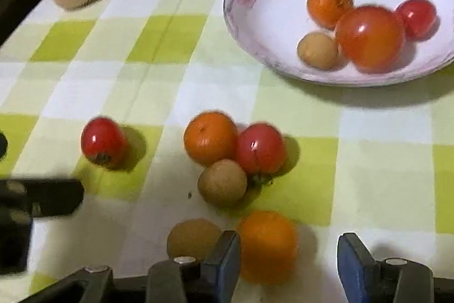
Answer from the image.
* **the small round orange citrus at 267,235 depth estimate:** 0.18 m.
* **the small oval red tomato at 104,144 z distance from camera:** 0.22 m.
